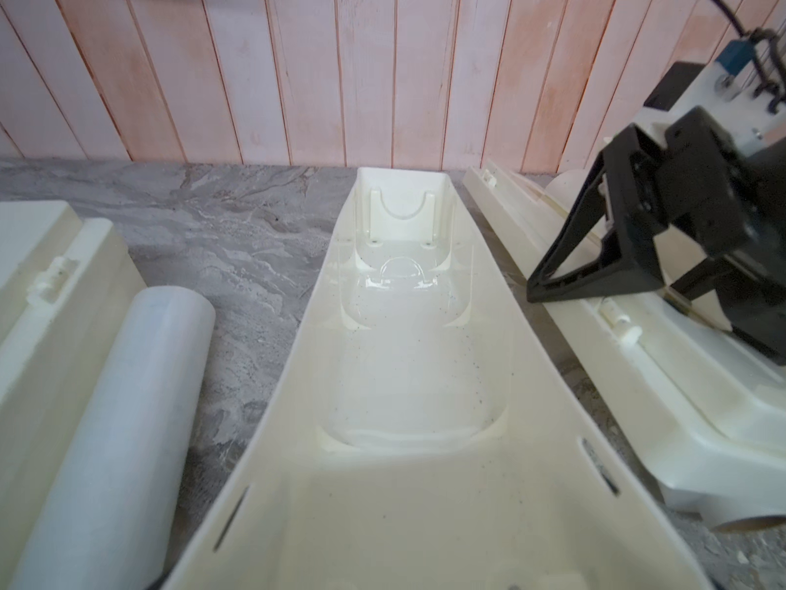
(1) Along the direction of approach, how far does the plastic wrap roll at (96, 544) lie ahead of the tips?
Solution: 1.5 cm
(2) Relative to the hand, does the plastic wrap roll at (96, 544) fall on the left or right?
A) left B) right
Solution: A
(3) Robot, how far up or down in your own frame do you need to shift to line up with the plastic wrap roll at (96, 544)?
A) down 5.2 cm B) up 5.2 cm
Solution: A
